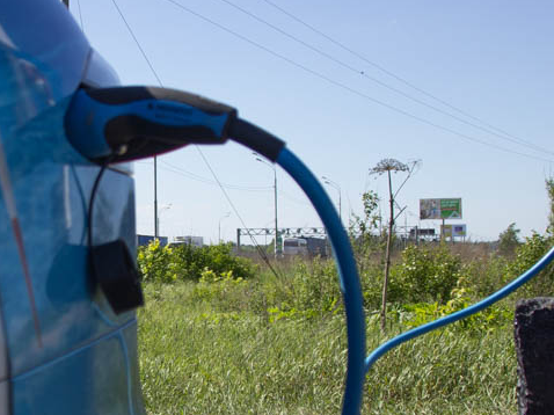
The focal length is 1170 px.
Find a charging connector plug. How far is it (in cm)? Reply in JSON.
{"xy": [154, 125], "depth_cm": 128.6}
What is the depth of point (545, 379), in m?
2.10
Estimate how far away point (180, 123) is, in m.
1.30
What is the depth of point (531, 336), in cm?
210.0
